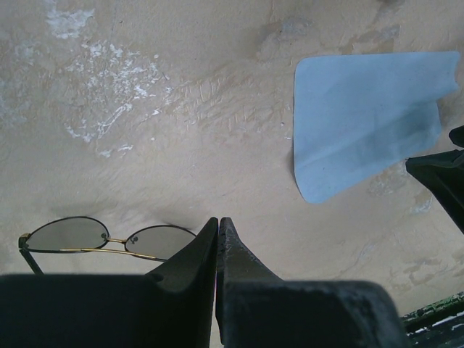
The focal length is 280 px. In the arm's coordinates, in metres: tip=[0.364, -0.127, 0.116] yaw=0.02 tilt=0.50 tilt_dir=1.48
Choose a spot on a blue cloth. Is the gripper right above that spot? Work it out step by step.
Blue cloth: at (366, 115)
Going straight down, the gripper lands at: (217, 166)
Error right in the image ≈ 0.127 m
Error up in the image ≈ 0.043 m
Image right, in the arm's axes = (cos(yaw), sin(yaw)) = (cos(0.02), sin(0.02)) = (1.000, 0.020)
Image up, in the arm's axes = (-sin(yaw), cos(yaw)) = (-0.020, 1.000)
Move = error right × image right + error up × image up = 0.127 × (1.000, 0.020) + 0.043 × (-0.020, 1.000) = (0.126, 0.046) m
Target = tip + move = (0.364, -0.127) + (0.126, 0.046) = (0.490, -0.081) m
Length of the move = √(0.126² + 0.046²) = 0.134 m
Lined up (within 0.02 m)? 0.134 ≥ 0.02, so no
